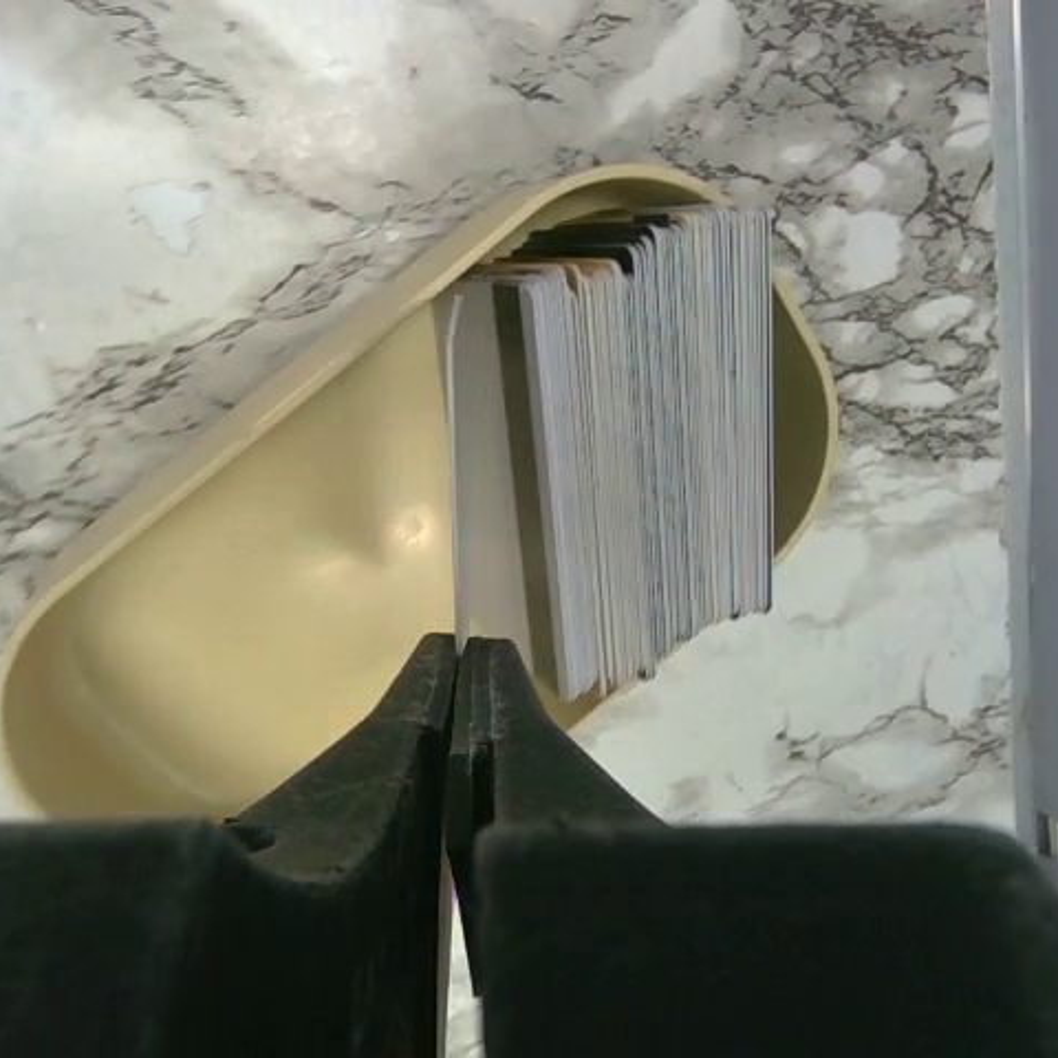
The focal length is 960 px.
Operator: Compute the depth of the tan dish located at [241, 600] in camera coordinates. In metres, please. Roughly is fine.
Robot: Roughly 0.23 metres
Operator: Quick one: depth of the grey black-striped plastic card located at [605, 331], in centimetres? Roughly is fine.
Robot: Roughly 18 centimetres
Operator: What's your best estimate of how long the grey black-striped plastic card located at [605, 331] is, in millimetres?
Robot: Roughly 98 millimetres
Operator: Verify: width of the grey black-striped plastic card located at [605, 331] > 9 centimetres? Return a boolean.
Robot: False
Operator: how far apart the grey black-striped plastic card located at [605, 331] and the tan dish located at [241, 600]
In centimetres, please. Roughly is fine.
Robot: Roughly 11 centimetres
